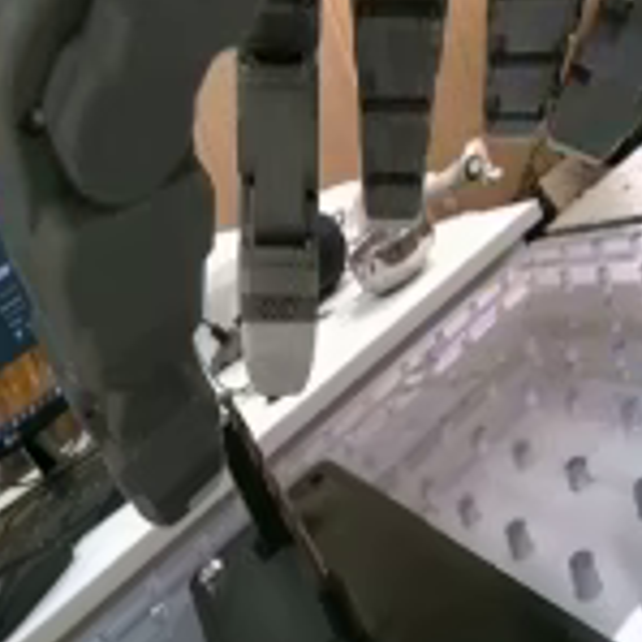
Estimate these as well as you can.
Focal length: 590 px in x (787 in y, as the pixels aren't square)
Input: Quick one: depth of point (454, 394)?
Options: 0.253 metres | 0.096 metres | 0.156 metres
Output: 0.253 metres
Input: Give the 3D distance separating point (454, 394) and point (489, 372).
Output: 0.016 metres.
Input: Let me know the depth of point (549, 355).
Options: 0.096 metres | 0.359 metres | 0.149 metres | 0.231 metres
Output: 0.231 metres
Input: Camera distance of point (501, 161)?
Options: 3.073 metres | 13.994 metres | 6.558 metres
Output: 3.073 metres
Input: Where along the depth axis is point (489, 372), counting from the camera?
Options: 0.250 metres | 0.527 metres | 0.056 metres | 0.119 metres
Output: 0.250 metres
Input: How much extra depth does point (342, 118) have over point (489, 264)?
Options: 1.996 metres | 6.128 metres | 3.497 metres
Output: 1.996 metres
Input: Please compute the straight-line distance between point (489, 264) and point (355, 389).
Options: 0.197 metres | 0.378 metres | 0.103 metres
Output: 0.197 metres
